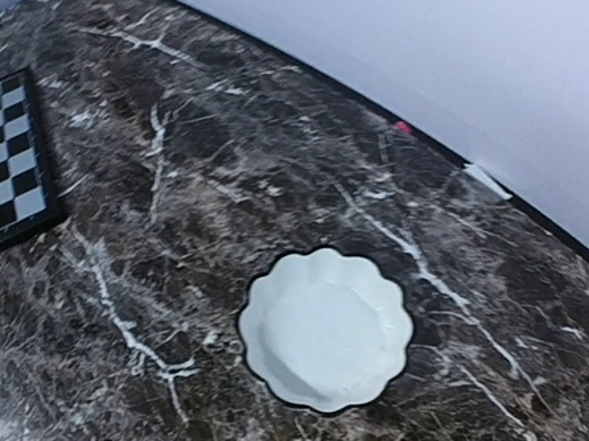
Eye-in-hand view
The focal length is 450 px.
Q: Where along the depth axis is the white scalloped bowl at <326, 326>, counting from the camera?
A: 0.383 metres.
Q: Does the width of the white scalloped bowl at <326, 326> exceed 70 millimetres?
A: Yes.
